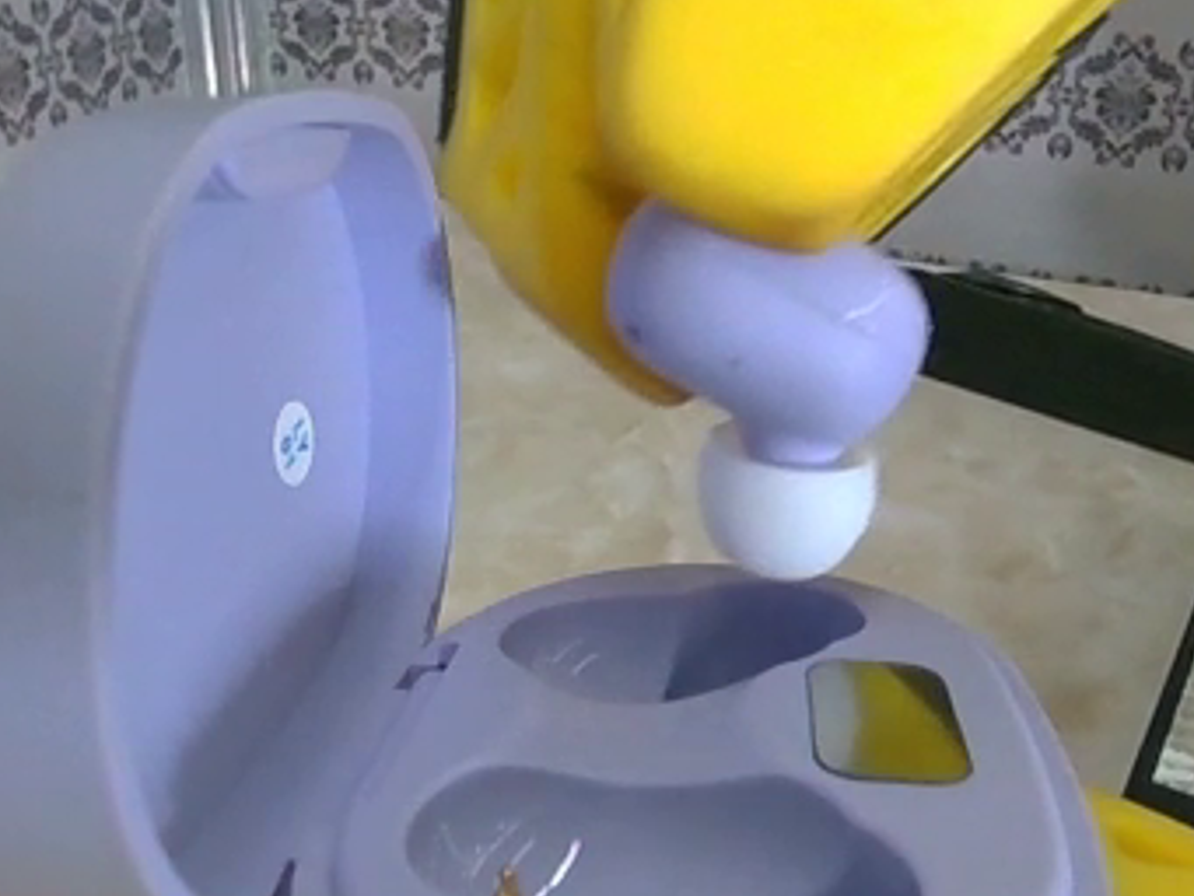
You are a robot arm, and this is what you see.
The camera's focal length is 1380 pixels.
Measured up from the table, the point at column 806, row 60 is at 231 millimeters.
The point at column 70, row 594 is 219 millimeters above the table.
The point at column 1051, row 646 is 0 millimeters above the table.
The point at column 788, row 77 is 230 millimeters above the table.
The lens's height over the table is 250 millimeters.
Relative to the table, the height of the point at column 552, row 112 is 223 millimeters.
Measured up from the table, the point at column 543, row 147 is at 221 millimeters.
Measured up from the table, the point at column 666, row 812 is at 196 millimeters.
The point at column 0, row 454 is 223 millimeters above the table.
